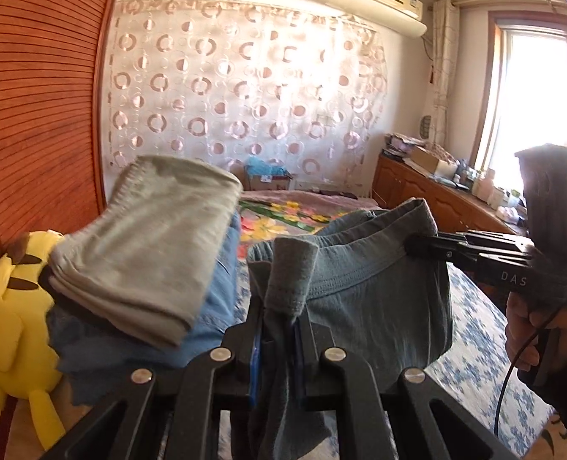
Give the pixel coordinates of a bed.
(480, 361)
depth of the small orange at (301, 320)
This photo doesn't show any small orange.
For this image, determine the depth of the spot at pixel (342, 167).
2.177 m
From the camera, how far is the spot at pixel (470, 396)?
0.220 m
